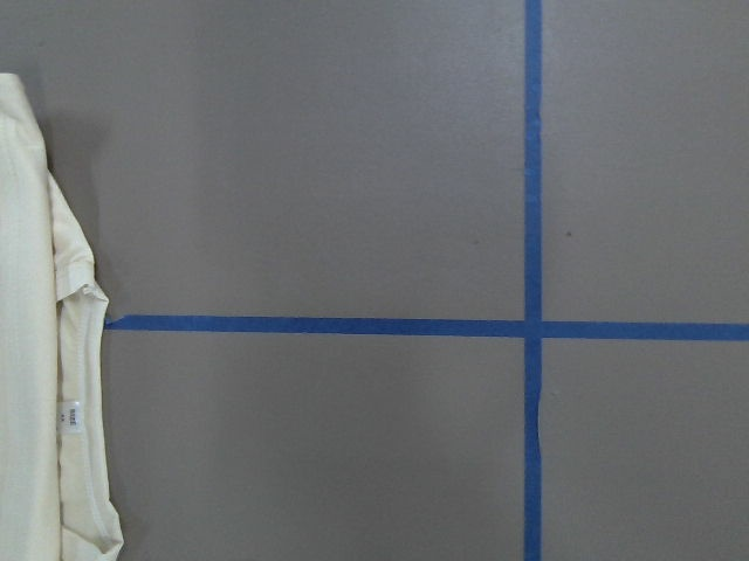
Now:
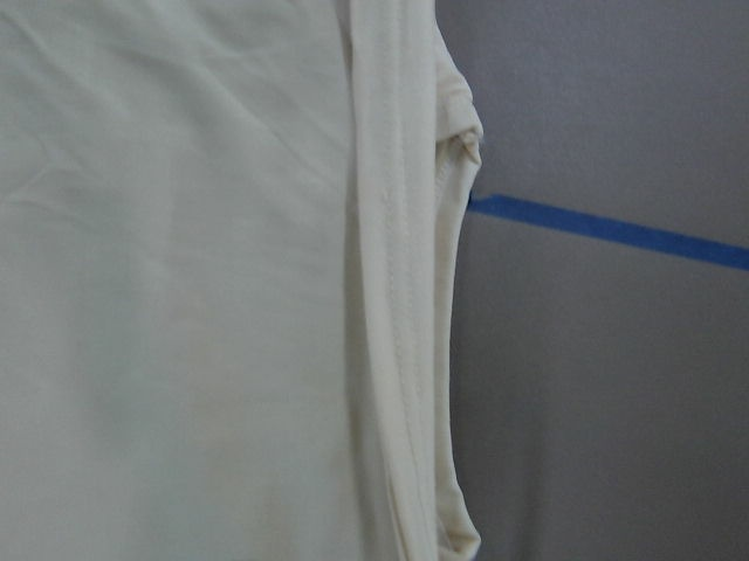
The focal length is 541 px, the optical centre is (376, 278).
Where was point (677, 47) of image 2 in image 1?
[237, 174]
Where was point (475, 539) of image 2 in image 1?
[120, 542]
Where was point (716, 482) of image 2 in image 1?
[291, 481]
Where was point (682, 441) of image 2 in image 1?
[266, 457]
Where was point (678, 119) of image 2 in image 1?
[242, 230]
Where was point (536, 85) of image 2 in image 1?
[141, 228]
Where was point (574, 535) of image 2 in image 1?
[200, 527]
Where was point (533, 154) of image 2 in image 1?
[145, 279]
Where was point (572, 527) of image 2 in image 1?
[199, 522]
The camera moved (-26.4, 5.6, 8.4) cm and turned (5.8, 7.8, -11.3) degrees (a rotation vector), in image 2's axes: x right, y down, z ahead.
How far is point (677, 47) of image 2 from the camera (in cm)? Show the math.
In image 1: (237, 174)
Lens distortion: small
Corrected for the turn = (237, 174) rotated by (-5.8, -7.8, 11.3) degrees = (177, 193)
Disparity in x = 177 - 677 = -500 px
Pixels from centre = 177 - 376 = -199 px
Depth = (focal length * move right - pixels from centre * move ahead) / disparity = (541 * (-26.4) - (-199) * 8.4) / (-500) = (-14282.4 - (-1671.6)) / (-500) = -12610.8 / (-500) = 25.2 cm
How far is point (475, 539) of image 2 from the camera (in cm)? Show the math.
In image 1: (120, 542)
Lens distortion: small
Corrected for the turn = (120, 542) rotated by (-5.8, -7.8, 11.3) degrees = (-56, 568)
Disparity in x = -56 - 475 = -531 px
Pixels from centre = -56 - 376 = -432 px
Depth = (focal length * move right - pixels from centre * move ahead) / disparity = (541 * (-26.4) - (-432) * 8.4) / (-531) = (-14282.4 - (-3628.8)) / (-531) = -10653.6 / (-531) = 20.1 cm
